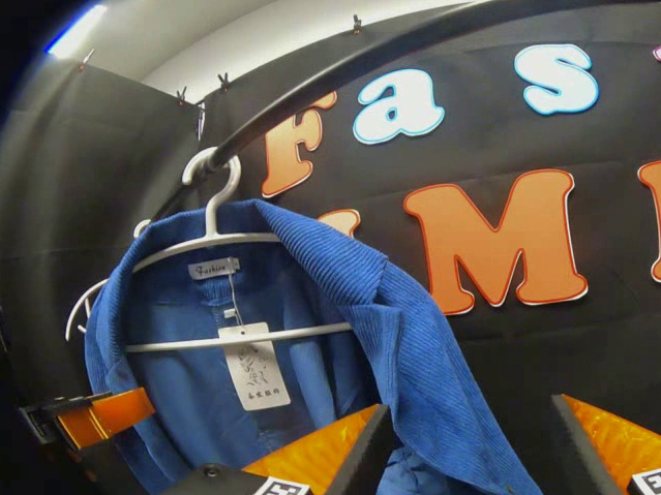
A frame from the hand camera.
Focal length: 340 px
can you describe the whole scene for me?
a blue corduroy jacket with a paper tag hangs on a white hanger from a dark rail. behind it is a black backdrop decorated with big orange and white cutout letters, and orange and black gripper parts poke in along the bottom.
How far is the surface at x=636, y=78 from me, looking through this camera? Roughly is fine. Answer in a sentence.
The surface at x=636, y=78 lies at roughly 43 cm from the camera.
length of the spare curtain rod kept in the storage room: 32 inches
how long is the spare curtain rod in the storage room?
the spare curtain rod is 32 inches long.
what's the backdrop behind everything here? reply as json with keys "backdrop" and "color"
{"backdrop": "fabric-like sheet", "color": "black"}
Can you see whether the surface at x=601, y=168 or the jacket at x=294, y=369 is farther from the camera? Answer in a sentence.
Of the surface at x=601, y=168 and the jacket at x=294, y=369, the more distant from the viewpoint is the surface at x=601, y=168.
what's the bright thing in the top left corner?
a ceiling light
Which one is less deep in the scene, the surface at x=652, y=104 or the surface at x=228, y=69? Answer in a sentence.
In the comparison between the surface at x=652, y=104 and the surface at x=228, y=69, the closer to the camera is the surface at x=652, y=104.
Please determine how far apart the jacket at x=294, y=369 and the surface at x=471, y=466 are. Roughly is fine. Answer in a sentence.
The vector from the jacket at x=294, y=369 to the surface at x=471, y=466 has a length of 18 cm.
